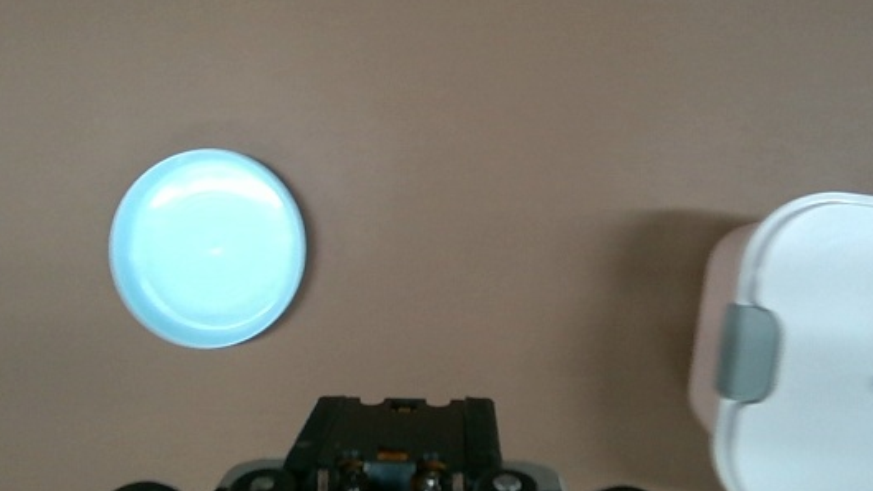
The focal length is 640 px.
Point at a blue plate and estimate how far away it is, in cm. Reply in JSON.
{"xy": [206, 249], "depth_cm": 60.9}
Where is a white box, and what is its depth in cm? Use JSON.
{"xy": [858, 355], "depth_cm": 42.7}
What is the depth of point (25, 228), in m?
0.625
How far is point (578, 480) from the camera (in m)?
0.593
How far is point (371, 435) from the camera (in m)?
0.134
